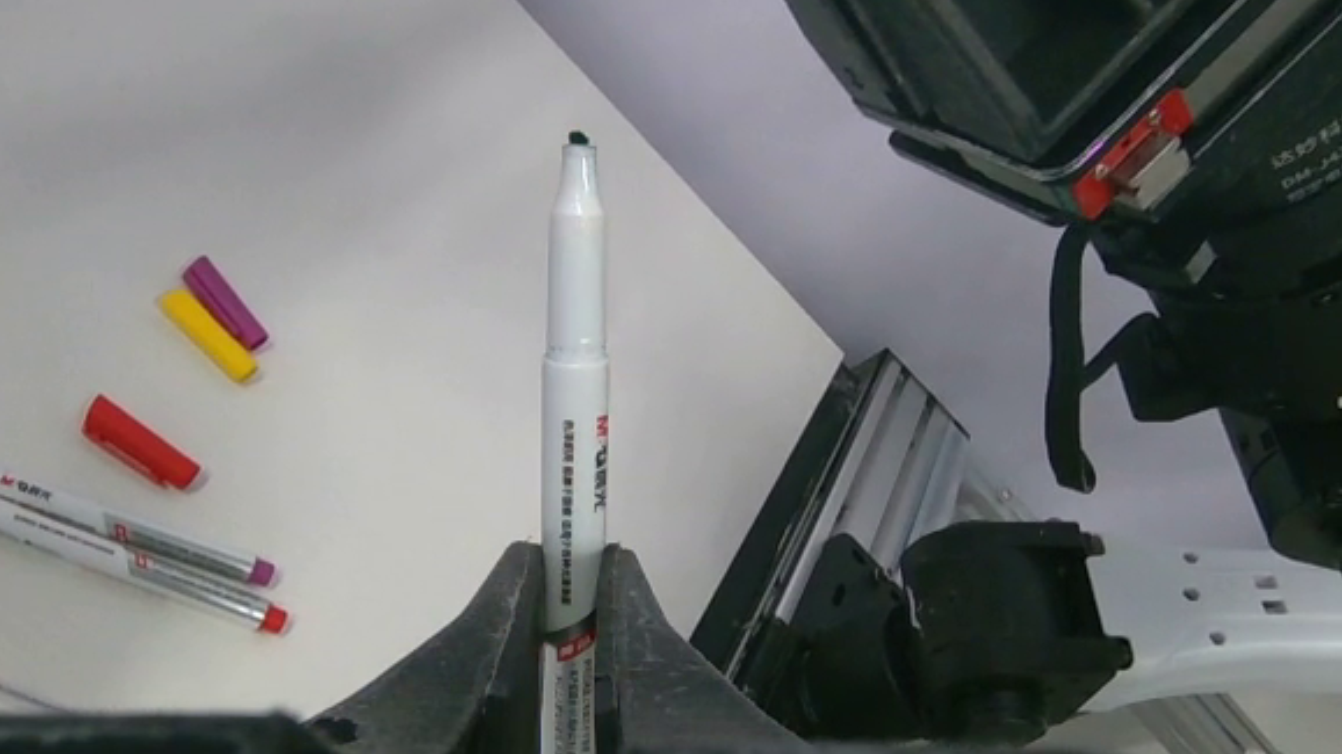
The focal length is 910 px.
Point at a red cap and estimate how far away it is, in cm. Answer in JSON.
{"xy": [110, 423], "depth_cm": 31.1}
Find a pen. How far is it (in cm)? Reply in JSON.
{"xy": [574, 374], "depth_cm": 13.0}
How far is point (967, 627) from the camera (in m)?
0.357
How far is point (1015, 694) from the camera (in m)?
0.348
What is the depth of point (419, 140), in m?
0.477
